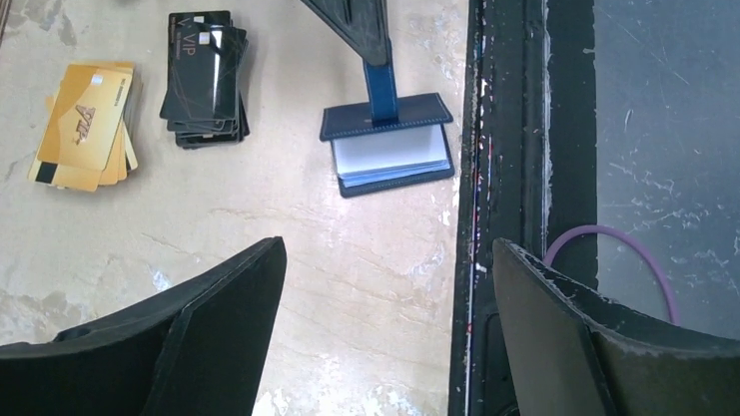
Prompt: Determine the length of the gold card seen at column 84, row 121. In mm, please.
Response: 87 millimetres

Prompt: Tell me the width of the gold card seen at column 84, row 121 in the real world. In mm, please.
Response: 55 millimetres

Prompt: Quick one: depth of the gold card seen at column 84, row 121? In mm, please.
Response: 352 millimetres

